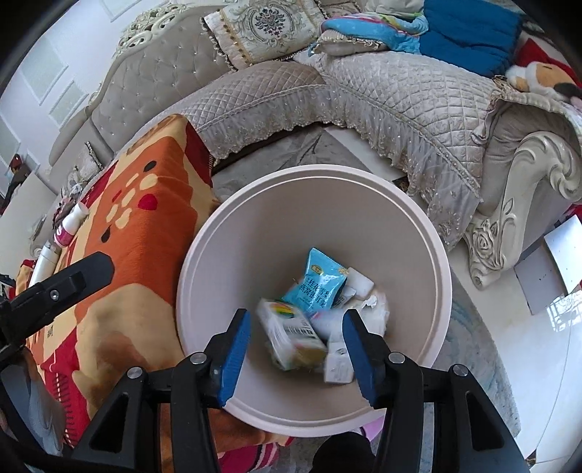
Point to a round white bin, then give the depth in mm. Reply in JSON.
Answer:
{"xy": [312, 170], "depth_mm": 234}

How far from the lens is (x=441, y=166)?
39.0cm

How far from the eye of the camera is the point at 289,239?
0.332 meters

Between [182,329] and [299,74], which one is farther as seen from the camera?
[299,74]

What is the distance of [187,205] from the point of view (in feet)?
0.925

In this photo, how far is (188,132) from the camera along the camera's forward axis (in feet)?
1.366

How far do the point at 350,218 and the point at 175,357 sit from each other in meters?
0.248

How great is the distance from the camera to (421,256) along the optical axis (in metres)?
0.186

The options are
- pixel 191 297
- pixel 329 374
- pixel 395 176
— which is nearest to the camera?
pixel 191 297

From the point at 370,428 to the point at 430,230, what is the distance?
1.458 ft

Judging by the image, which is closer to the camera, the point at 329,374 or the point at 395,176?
the point at 329,374

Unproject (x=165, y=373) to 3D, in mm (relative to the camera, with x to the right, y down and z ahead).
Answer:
(-50, 46, 70)

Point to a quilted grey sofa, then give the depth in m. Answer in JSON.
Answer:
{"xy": [382, 98], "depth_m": 0.490}

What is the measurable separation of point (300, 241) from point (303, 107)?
34.33 inches

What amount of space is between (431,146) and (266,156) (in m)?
0.789

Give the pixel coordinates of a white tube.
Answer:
(43, 262)

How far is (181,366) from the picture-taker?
69mm

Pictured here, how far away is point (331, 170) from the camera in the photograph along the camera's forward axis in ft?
0.740

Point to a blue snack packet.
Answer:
(320, 280)

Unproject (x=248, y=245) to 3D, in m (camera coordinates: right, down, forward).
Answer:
(-0.059, -0.017, 0.296)

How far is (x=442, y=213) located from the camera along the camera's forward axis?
444mm
